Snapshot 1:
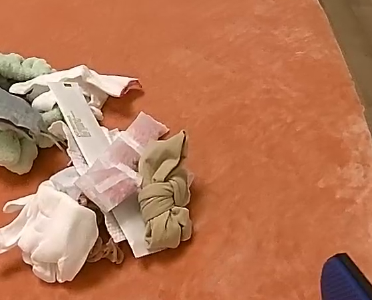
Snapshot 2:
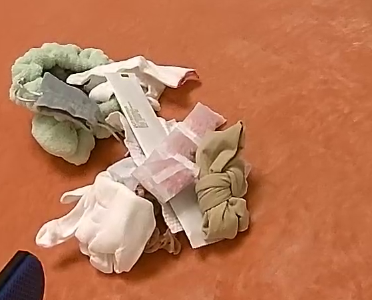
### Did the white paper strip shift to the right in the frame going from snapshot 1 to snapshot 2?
yes

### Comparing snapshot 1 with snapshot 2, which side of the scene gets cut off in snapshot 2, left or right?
right

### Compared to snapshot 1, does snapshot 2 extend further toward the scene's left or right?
left

